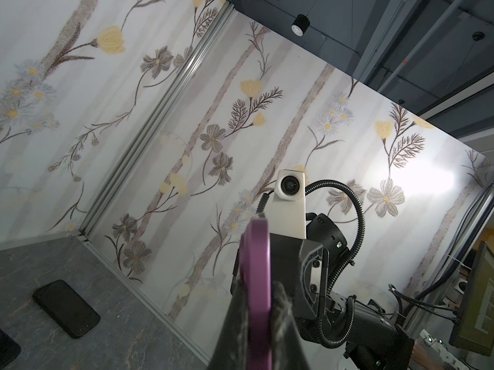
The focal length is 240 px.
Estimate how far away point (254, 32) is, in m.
0.88
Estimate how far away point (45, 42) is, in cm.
50.1
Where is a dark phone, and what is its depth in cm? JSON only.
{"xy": [55, 297], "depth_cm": 56.5}
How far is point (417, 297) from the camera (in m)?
0.69
